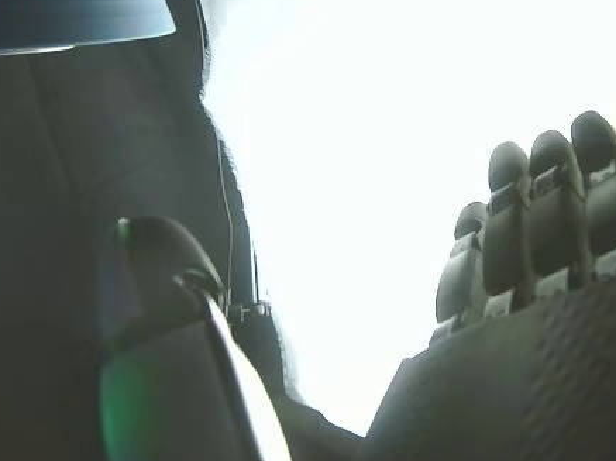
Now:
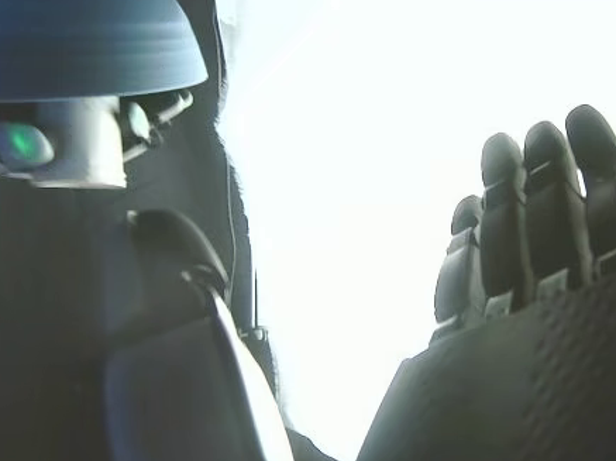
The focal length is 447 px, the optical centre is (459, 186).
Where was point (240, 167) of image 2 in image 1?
[229, 139]
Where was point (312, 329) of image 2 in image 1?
[313, 301]
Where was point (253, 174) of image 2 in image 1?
[242, 147]
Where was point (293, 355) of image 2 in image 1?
[297, 330]
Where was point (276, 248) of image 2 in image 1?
[272, 222]
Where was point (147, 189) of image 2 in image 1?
[138, 172]
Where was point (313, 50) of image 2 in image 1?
[293, 11]
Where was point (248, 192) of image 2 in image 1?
[241, 164]
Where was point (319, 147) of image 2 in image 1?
[306, 113]
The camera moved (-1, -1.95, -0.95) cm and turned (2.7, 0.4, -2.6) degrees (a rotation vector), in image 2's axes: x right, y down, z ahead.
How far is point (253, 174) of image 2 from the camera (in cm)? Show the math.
In image 1: (242, 147)
Lens distortion: small
With the camera's turn undone = (242, 147) rotated by (-2.7, -0.4, 2.6) degrees = (240, 158)
Shift in y = 158 − 174 = -16 px
Pixels from centre = 158 − 186 = -28 px
Depth = (focal length × move down − pixels from centre × move ahead) ÷ shift = (447 × (-1.95) − (-28) × (-0.95)) ÷ (-16) = (-871.65 − 26.6) ÷ (-16) = -898.25 ÷ (-16) = 56.1 cm
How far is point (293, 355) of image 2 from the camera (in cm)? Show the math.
In image 1: (297, 330)
Lens distortion: small
With the camera's turn undone = (297, 330) rotated by (-2.7, -0.4, 2.6) degrees = (284, 346)
Shift in x = 284 − 293 = -9 px, too small to triangulate
Depth ≈ 70.4 cm
